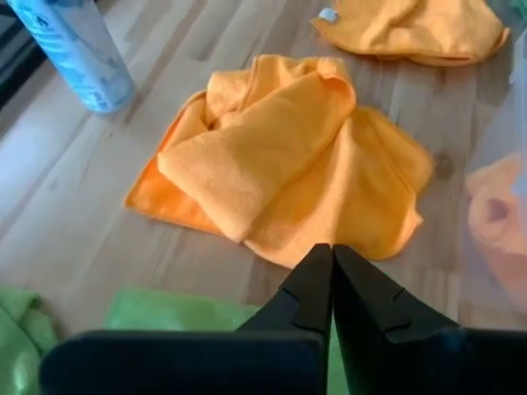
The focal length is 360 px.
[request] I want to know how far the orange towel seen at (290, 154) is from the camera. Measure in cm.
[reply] 31.8 cm
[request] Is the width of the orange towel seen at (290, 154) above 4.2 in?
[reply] yes
